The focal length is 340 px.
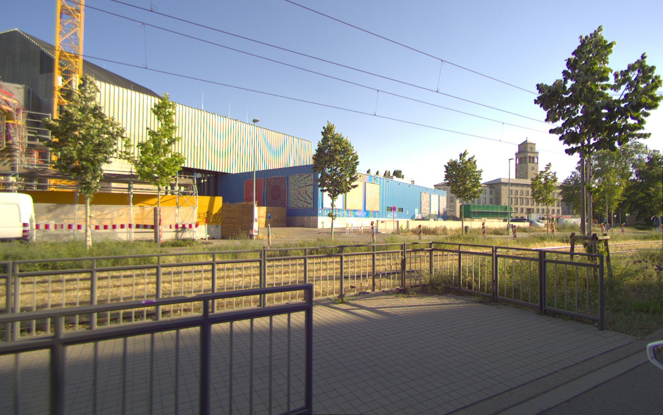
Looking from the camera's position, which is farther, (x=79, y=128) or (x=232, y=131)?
(x=232, y=131)

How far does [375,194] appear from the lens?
56501mm

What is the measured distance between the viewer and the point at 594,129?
24.1ft

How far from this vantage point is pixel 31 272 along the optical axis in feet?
28.4

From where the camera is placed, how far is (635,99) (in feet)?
21.7

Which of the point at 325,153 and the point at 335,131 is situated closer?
the point at 335,131

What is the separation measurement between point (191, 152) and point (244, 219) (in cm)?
3115

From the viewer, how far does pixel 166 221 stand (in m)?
23.5

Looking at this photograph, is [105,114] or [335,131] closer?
[105,114]

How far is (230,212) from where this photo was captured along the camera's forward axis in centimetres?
2546

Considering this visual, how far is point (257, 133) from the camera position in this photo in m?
61.6

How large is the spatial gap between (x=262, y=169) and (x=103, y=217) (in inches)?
1189

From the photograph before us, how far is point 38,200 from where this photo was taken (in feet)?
48.0

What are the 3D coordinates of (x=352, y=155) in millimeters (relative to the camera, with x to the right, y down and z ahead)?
(906, -2569, 16747)

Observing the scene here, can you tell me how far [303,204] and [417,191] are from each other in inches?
1294

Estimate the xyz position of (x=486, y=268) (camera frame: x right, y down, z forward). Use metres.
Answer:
(2.96, 1.10, 6.60)

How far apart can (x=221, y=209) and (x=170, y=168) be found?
659 cm

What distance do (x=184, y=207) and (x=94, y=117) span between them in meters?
13.7

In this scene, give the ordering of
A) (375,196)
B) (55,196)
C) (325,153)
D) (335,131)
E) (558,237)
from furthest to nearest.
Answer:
(375,196), (558,237), (55,196), (325,153), (335,131)

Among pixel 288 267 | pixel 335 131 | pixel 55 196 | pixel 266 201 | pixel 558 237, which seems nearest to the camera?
pixel 288 267

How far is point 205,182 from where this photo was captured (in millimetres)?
57743

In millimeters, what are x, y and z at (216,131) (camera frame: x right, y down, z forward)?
(-18916, -12097, 54832)

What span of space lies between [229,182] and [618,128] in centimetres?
5385
